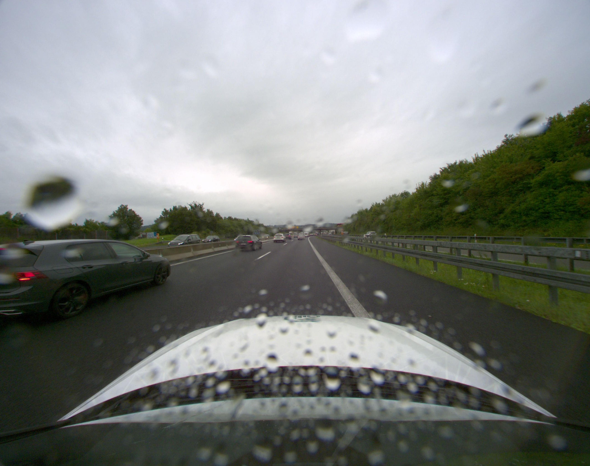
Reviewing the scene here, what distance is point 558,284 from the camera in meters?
4.07

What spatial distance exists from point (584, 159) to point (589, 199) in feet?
11.0

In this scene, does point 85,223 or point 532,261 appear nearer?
point 532,261

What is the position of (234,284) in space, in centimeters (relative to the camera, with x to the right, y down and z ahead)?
(-199, 160, 680)

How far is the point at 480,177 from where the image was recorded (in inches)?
1165

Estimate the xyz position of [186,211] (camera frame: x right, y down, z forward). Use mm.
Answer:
(-26953, -4687, 52849)

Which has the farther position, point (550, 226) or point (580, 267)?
point (550, 226)

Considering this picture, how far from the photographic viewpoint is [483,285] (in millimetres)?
6393

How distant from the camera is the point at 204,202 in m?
67.7

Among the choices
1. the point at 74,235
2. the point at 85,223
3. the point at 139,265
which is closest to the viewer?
the point at 139,265

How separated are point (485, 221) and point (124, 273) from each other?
33.2 m

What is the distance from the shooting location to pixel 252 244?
1999cm

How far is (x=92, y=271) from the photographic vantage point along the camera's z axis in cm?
458

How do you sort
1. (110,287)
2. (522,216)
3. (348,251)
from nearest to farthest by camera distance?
(110,287) → (348,251) → (522,216)

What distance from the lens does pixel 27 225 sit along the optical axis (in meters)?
52.1

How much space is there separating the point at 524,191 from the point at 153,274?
31.8 meters

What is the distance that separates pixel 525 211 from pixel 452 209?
11.4 m

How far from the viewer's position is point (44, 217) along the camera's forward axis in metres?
56.1

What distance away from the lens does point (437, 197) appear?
122ft

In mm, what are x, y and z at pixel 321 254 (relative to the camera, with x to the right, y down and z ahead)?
(1578, 1625, 15852)

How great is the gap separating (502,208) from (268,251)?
25.6 metres

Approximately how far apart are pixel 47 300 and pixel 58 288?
217 mm

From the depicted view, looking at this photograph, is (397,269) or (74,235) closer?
(397,269)
